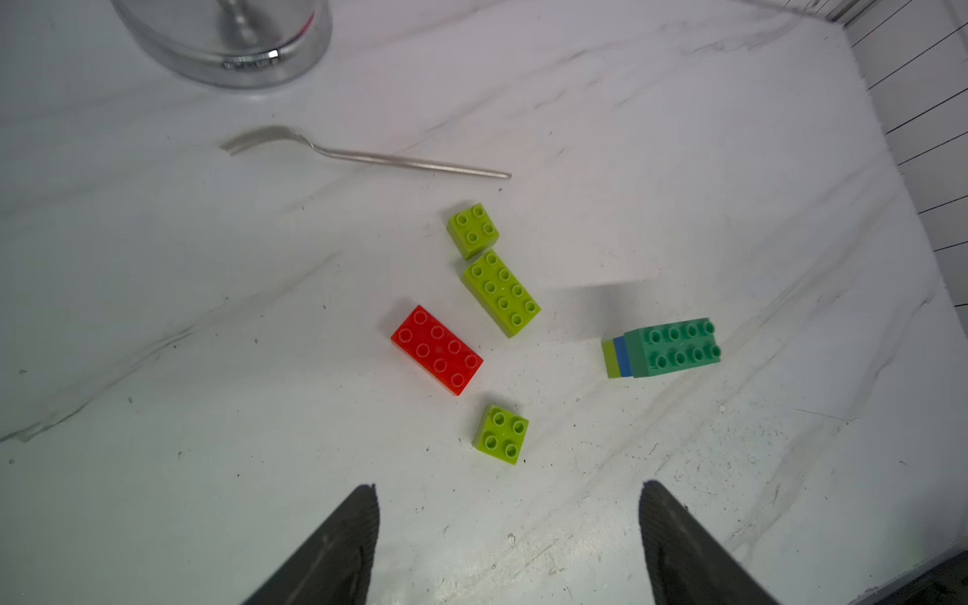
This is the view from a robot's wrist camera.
the red brick sideways distance from gripper: Left: 47 mm
the part-built spoon sideways distance from gripper: Right: 127 mm
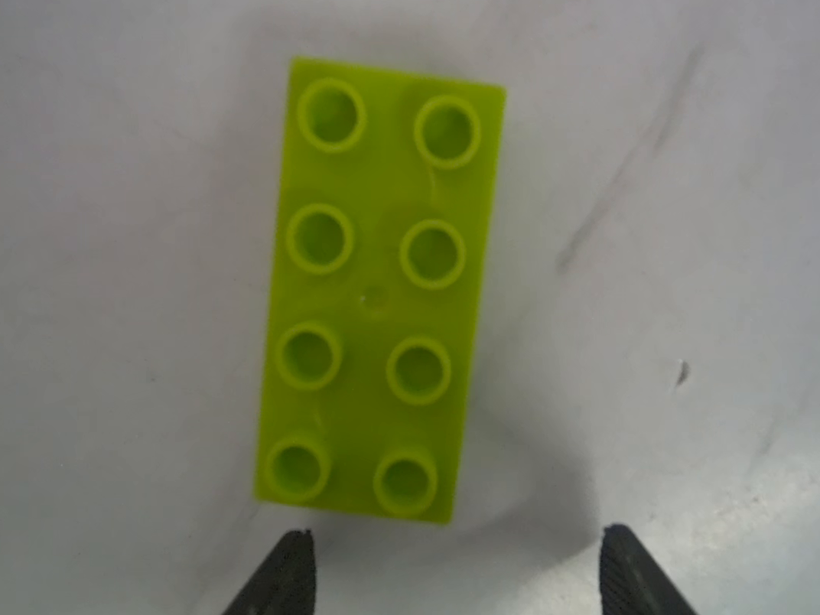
the long lime-green plastic brick near [377, 289] sideways distance from gripper: Left: 10 mm
